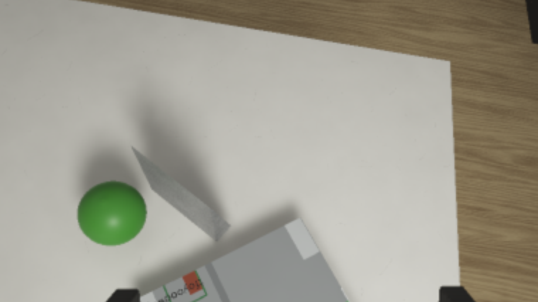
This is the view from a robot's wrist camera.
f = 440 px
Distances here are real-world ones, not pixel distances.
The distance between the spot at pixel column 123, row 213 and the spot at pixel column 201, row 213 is 0.06 m.
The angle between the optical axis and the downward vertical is 29°.
